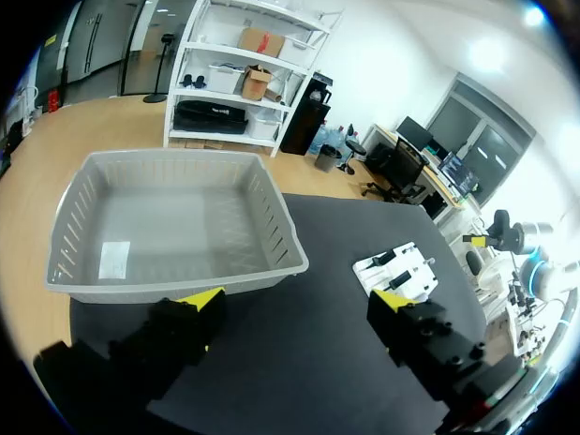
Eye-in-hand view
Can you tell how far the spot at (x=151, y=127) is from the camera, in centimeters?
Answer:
159.5
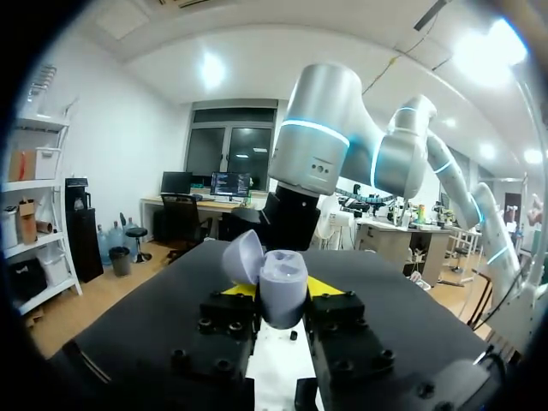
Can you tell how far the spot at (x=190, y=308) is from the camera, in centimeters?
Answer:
25.3
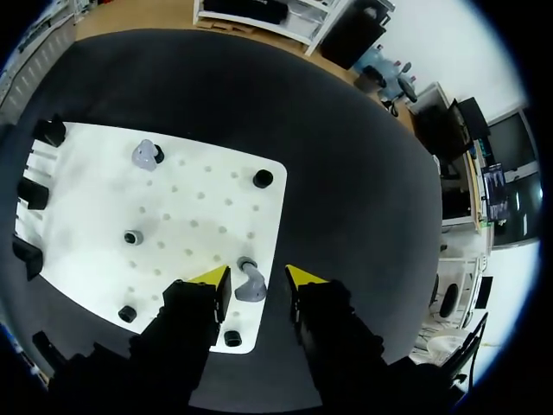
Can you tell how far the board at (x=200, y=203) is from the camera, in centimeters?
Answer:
12.2
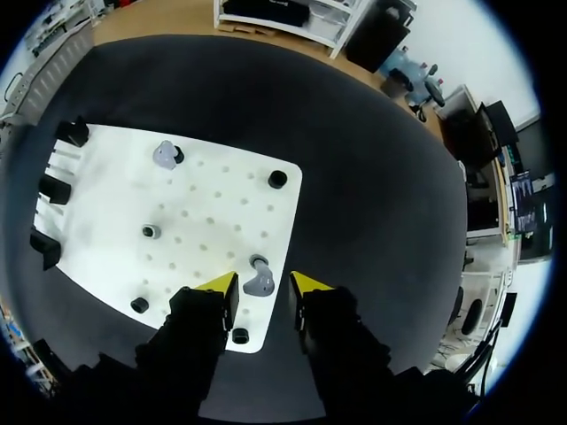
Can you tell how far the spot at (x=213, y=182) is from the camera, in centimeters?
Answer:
13.5
